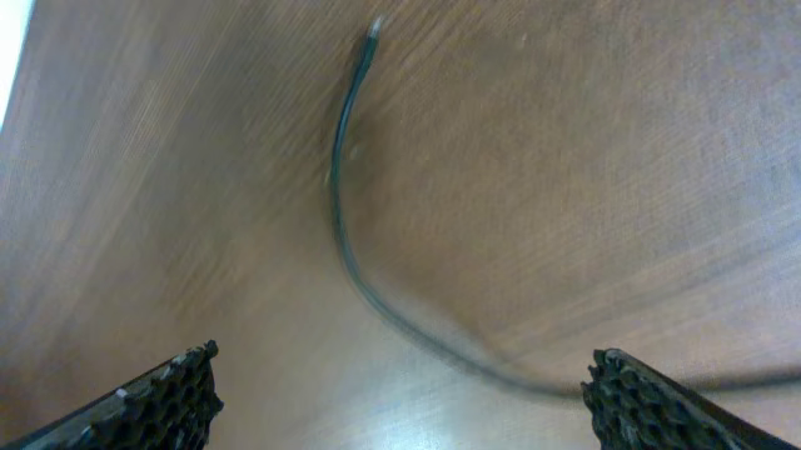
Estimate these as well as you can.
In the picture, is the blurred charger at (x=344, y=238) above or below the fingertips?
above

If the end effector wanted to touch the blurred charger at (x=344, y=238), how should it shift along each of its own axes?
left 3.5 centimetres, down 4.8 centimetres, forward 16.6 centimetres

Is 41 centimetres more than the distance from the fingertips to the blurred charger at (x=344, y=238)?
yes

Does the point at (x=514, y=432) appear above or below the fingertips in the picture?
below

